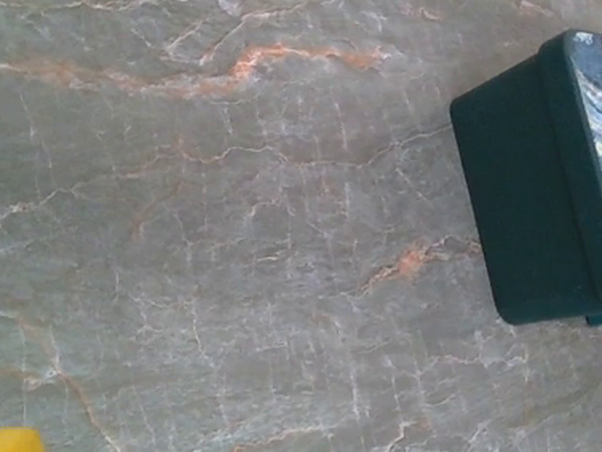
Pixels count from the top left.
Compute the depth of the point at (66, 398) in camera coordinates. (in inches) It's roughly 7.9 in from the lens.
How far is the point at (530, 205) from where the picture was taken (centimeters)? That's 28.4 cm.
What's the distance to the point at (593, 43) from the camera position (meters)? Depth: 0.274 m.
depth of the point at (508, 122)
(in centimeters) The camera is 29.2 cm from the point at (508, 122).
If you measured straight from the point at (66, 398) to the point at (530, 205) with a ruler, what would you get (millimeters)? They're about 208 mm apart.
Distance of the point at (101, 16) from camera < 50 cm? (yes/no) yes
